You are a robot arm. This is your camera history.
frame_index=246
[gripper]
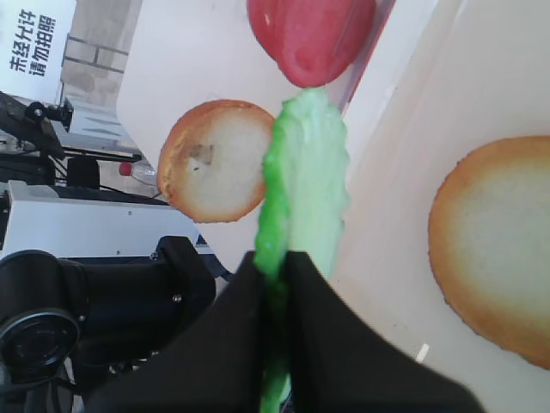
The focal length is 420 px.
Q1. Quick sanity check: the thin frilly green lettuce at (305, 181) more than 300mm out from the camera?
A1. no

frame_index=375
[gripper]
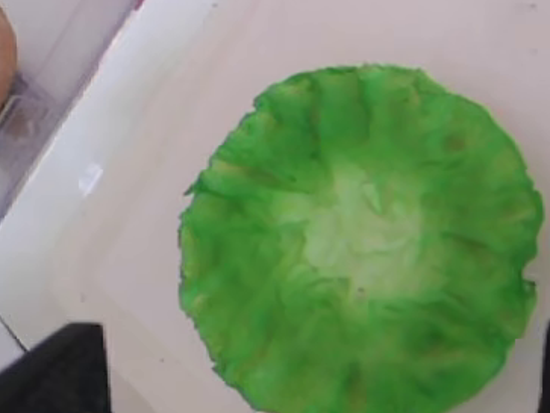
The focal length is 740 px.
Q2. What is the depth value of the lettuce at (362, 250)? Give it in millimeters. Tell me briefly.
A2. Roughly 232mm from the viewpoint.

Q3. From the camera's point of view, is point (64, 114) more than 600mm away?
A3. no

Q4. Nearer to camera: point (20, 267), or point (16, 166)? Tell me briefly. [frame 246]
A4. Going with point (20, 267).

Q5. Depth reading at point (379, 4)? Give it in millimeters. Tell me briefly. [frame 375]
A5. Looks like 264mm.

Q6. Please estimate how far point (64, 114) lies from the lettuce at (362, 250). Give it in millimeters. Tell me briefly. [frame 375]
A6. They're about 137mm apart.

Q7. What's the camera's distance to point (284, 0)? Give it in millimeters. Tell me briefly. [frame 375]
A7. 284mm or so.

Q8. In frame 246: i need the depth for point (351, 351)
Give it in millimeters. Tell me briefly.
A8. Depth: 68mm.

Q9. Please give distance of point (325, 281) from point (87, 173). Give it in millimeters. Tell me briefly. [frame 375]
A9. Around 126mm.

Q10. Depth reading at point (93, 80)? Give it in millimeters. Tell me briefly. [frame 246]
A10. The camera is 2329mm from point (93, 80).

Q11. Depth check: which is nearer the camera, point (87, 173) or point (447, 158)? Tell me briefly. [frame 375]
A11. Point (447, 158).

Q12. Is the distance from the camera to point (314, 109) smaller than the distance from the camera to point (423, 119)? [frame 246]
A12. yes

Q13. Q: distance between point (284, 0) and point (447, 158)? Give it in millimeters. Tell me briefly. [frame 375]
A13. About 102mm.

